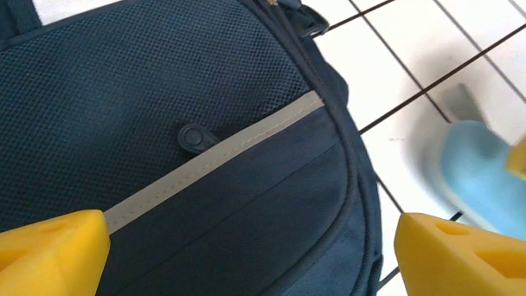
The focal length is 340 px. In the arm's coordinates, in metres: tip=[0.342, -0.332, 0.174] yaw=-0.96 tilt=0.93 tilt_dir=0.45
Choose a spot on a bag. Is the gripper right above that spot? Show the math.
Bag: pixel (156, 88)
Spot straight below the gripper: (223, 242)
Error right in the image ≈ -0.036 m
Error up in the image ≈ 0.070 m
Image right, in the arm's axes = (cos(yaw), sin(yaw)) = (cos(-0.96), sin(-0.96)) = (0.574, -0.819)
Image up, in the arm's axes = (-sin(yaw), cos(yaw)) = (0.819, 0.574)
Move = error right * image right + error up * image up = -0.036 * (0.574, -0.819) + 0.070 * (0.819, 0.574) = (0.037, 0.070) m
New position = tip + move = (0.342, -0.332) + (0.037, 0.070) = (0.379, -0.262) m
Length of the move = sqrt(0.037^2 + 0.070^2) = 0.079 m
Lined up (within 0.02 m)? 0.079 >= 0.02, so no
